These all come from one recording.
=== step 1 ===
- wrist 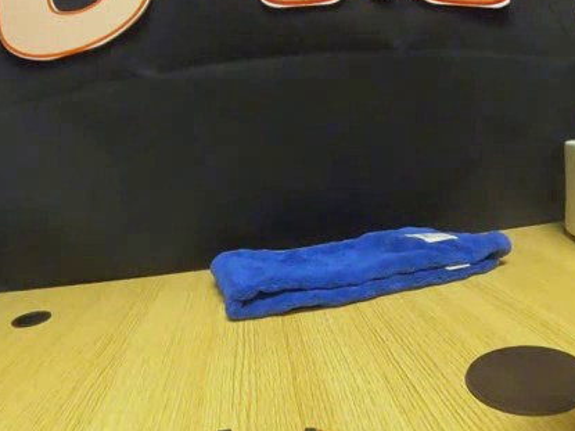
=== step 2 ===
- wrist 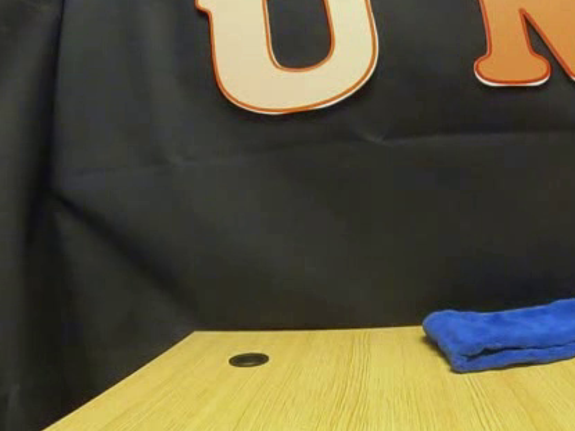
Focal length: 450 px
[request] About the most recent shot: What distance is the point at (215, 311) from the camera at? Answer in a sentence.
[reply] The estimated depth of the point at (215, 311) from the camera is 0.777 meters.
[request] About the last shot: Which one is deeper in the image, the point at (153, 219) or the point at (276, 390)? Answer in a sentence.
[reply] Between the point at (276, 390) and the point at (153, 219), the greater distance from the camera belongs to the point at (153, 219).
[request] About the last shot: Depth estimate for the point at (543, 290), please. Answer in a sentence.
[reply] The camera sees the point at (543, 290) at a depth of 0.627 meters.
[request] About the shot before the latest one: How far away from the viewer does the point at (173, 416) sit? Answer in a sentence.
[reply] The point at (173, 416) sits 0.300 meters from the camera.
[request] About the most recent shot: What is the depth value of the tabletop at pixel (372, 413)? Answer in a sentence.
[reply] From the lens, the tabletop at pixel (372, 413) is about 0.417 meters away.
